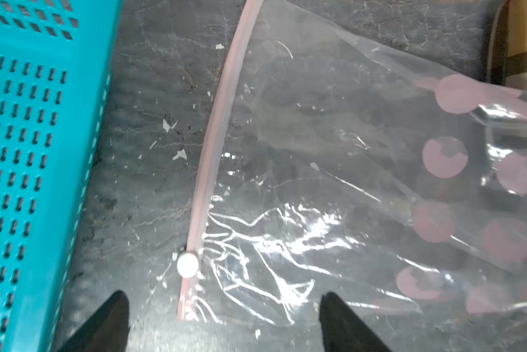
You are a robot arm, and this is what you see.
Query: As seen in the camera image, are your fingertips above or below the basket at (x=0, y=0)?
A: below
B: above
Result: A
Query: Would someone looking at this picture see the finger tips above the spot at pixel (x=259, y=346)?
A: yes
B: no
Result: A
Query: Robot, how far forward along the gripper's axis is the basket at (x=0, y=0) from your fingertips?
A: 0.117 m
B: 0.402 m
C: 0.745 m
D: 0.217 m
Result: A
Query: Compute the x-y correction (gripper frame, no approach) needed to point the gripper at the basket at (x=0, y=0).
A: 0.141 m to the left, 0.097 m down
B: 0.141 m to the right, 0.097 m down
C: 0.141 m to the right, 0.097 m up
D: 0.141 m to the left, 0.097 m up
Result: D
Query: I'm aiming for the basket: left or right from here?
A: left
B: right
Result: A
